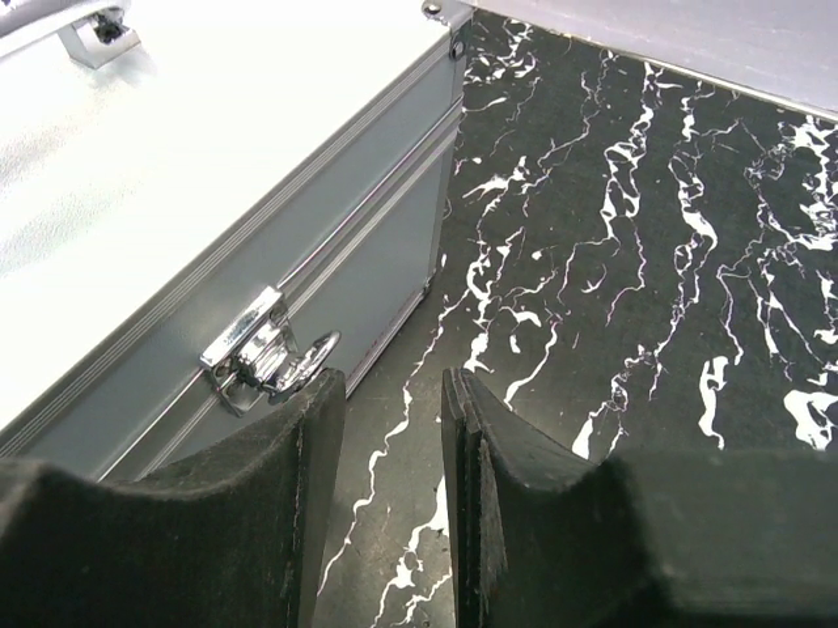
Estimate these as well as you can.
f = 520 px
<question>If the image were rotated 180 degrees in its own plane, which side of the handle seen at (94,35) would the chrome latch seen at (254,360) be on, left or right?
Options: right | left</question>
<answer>left</answer>
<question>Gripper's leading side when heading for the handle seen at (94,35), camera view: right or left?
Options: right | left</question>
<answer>left</answer>
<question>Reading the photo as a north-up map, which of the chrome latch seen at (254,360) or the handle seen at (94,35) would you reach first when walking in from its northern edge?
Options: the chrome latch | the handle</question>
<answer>the handle</answer>
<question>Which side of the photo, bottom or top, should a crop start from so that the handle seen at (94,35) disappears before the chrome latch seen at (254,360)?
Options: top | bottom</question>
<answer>top</answer>
